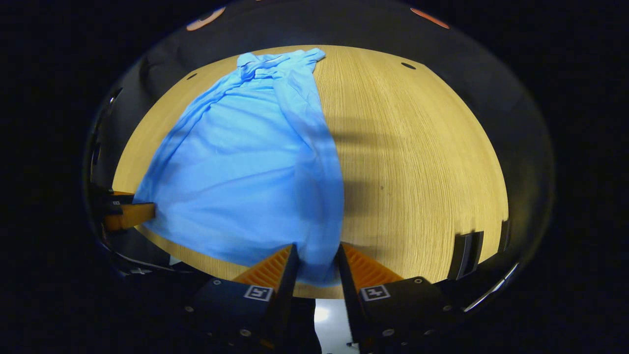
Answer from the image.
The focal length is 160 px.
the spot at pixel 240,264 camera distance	122 mm
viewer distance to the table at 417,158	163 mm
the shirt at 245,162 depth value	153 mm
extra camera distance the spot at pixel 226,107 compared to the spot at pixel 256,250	66 mm
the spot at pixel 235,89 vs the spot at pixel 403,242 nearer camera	the spot at pixel 403,242
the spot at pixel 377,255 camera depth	125 mm
